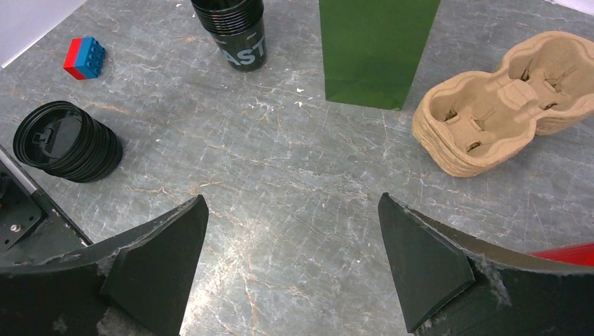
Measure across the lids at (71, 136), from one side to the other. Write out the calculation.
True size ≈ 9.2 cm
Opposite edges: (55, 175), (83, 110)
Size in the image = √((83 - 55)² + (175 - 110)²) = 71 px
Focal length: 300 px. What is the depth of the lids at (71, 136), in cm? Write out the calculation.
Distance from the camera = focal length × true size / size in the image = 300 × 9.2 / 71 = 38.9 cm
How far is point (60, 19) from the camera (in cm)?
59.5
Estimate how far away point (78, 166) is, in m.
0.39
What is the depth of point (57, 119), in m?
0.40
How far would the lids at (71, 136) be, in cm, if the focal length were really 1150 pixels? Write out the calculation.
Distance from the camera = focal length × true size / size in the image = 1150 × 9.2 / 71 = 149.0 cm
